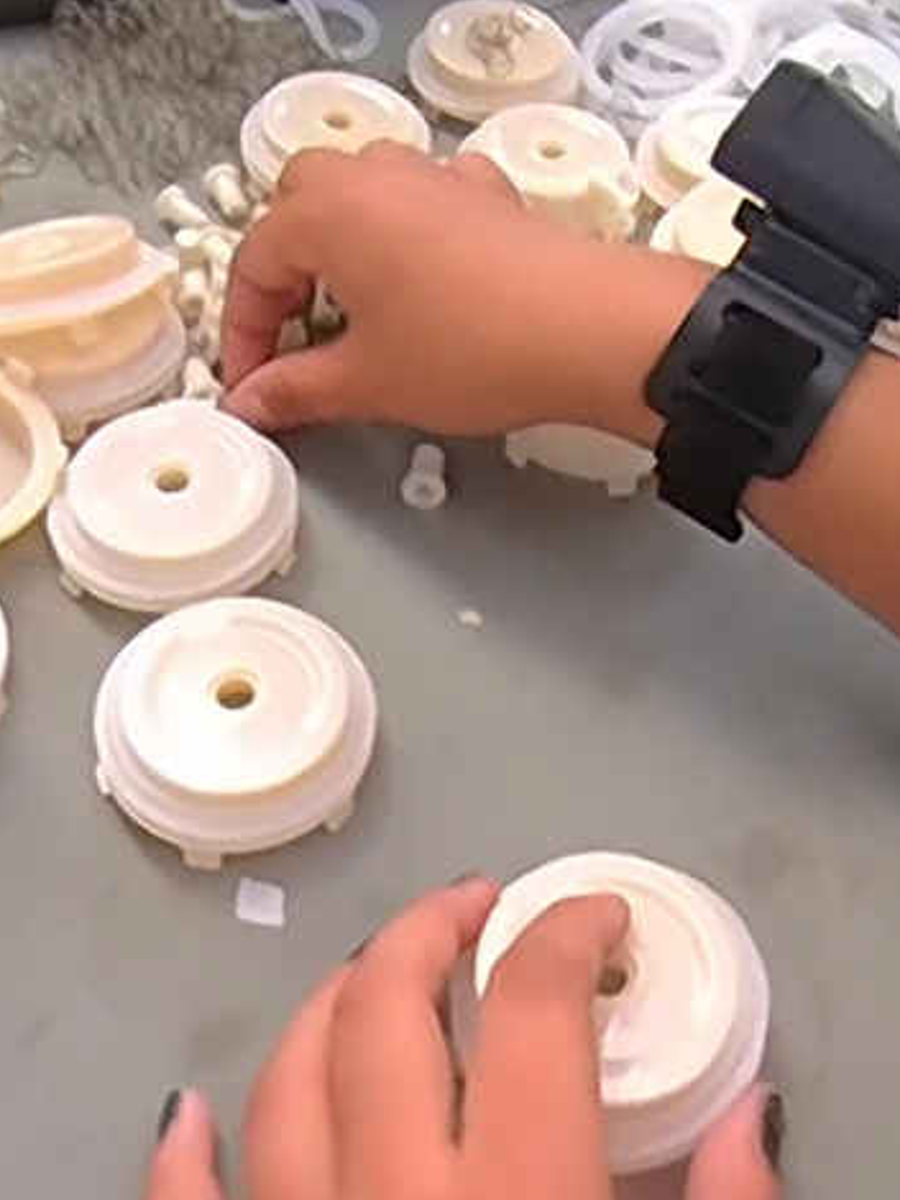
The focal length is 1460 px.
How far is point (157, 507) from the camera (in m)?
0.349
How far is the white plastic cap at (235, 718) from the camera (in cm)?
31.5
